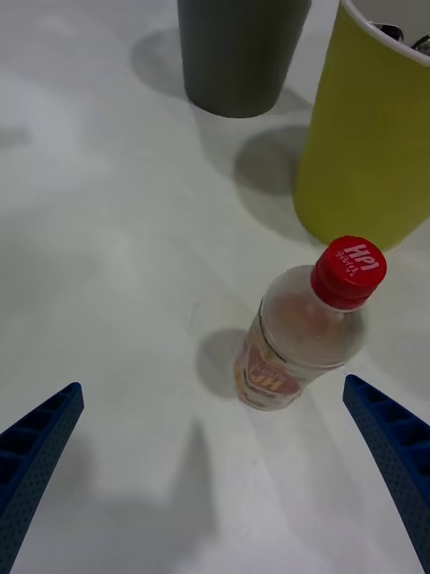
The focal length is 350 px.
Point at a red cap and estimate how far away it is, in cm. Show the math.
Pixel: (347, 272)
Edges: (324, 301), (371, 243)
Span in pixels = sqrt((371 - 324)^2 + (301 - 243)^2) = 75 px
Actual span ≈ 3.6 cm
Depth = focal length * actual span / span in pixels = 350 * 3.6 / 75 = 16.8 cm
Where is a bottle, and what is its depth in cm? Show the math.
Pixel: (302, 326)
Edges: (262, 302), (360, 346)
Span in pixels = sqrt((360 - 262)^2 + (346 - 302)^2) = 107 px
Actual span ≈ 6.3 cm
Depth = focal length * actual span / span in pixels = 350 * 6.3 / 107 = 20.6 cm
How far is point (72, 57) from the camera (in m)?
0.584
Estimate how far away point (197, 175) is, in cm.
47.8
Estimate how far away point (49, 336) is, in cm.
34.8
